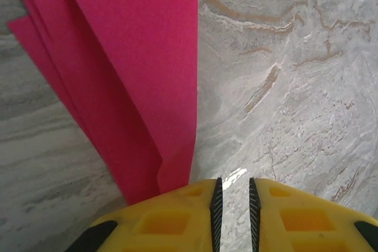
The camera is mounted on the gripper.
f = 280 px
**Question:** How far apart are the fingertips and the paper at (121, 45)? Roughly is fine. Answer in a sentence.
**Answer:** The paper at (121, 45) is 59 millimeters away.

